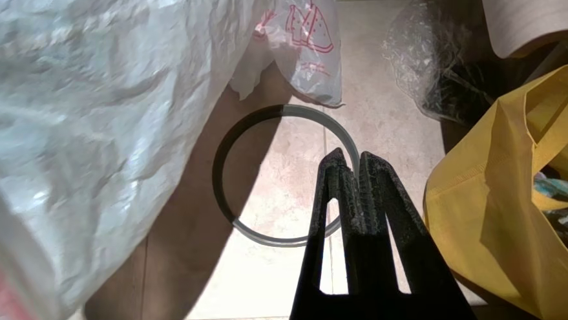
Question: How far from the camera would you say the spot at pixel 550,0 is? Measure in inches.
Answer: 15.2

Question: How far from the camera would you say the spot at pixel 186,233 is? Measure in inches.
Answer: 27.3

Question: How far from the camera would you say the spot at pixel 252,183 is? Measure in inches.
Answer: 28.0

